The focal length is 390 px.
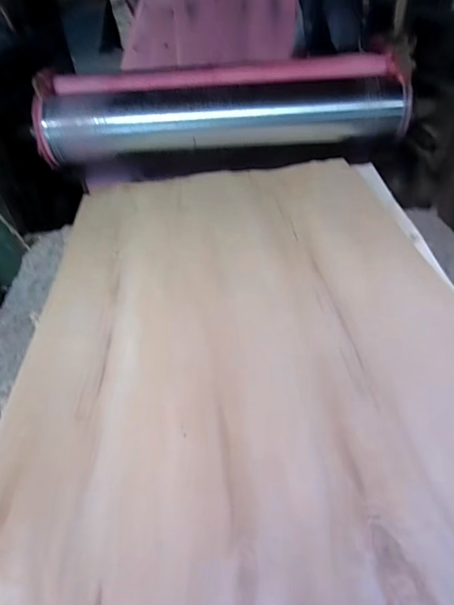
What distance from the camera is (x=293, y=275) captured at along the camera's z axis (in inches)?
33.13

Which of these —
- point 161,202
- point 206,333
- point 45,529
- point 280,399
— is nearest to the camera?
point 45,529

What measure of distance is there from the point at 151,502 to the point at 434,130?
1.32 meters

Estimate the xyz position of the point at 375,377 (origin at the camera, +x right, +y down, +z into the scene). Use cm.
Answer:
(25.0, 12.7, 65.3)

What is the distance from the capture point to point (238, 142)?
121.9 centimetres

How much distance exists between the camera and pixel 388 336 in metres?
0.72

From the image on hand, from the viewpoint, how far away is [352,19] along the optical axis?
170.5 cm

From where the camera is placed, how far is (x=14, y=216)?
46.62 inches

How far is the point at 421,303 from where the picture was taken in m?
0.77

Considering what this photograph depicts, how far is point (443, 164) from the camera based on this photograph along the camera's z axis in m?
1.17

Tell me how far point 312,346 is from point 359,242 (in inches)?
13.56

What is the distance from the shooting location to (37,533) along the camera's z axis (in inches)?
18.60

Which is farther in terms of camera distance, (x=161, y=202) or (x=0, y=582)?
(x=161, y=202)

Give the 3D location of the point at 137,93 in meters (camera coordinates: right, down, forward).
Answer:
(-0.263, -0.613, 1.136)

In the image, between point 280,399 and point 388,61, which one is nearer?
point 280,399

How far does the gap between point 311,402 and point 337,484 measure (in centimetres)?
13.1

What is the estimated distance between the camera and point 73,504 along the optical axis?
0.50 meters

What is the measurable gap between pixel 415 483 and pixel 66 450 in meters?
0.49

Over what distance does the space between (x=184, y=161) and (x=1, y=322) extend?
2.558 feet

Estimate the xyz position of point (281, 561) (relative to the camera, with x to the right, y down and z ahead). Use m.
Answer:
(0.061, 0.293, 0.437)

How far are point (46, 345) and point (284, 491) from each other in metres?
0.51

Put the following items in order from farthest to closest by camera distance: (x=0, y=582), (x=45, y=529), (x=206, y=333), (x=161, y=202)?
(x=161, y=202)
(x=206, y=333)
(x=45, y=529)
(x=0, y=582)

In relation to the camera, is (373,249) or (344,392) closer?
(344,392)
